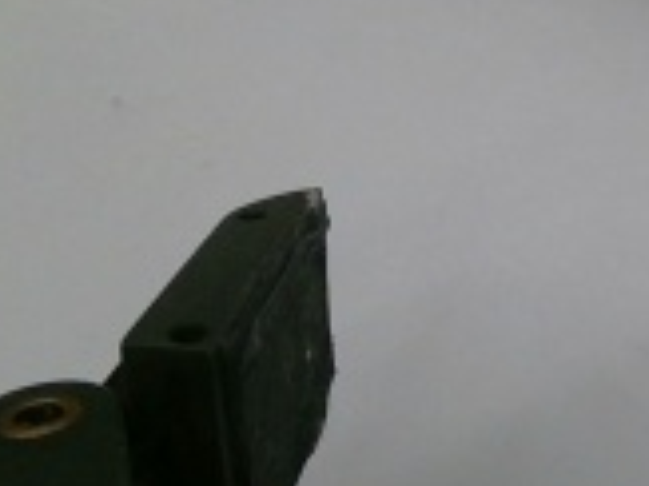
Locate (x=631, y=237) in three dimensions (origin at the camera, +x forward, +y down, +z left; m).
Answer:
(0.181, -0.001, -0.067)

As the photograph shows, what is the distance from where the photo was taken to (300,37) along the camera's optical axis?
0.234 meters

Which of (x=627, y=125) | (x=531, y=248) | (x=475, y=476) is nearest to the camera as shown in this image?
(x=475, y=476)

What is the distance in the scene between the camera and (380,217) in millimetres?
190

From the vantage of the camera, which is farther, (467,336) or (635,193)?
(635,193)

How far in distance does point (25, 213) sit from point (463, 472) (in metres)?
0.109

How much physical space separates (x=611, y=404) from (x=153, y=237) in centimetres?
10.0

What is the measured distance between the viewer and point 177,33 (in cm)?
23.7

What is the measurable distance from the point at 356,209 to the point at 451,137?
32 mm

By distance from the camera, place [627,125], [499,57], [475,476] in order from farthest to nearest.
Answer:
[499,57] > [627,125] > [475,476]

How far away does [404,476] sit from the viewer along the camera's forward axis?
15.1 cm

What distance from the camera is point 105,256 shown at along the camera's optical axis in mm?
189

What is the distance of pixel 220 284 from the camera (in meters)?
0.085

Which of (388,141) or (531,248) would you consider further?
(388,141)

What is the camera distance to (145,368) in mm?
76

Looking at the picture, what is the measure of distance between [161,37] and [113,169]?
0.157 ft

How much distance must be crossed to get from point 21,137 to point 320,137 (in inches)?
2.64

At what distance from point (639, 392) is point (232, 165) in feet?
0.338

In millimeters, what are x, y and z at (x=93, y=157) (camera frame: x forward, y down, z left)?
(209, -19, 50)

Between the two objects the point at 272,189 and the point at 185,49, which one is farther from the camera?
the point at 185,49

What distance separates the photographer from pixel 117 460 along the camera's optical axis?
6.9 centimetres

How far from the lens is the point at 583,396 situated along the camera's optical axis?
0.515 ft

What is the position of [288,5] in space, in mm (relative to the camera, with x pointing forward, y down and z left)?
(243, -64, 9)
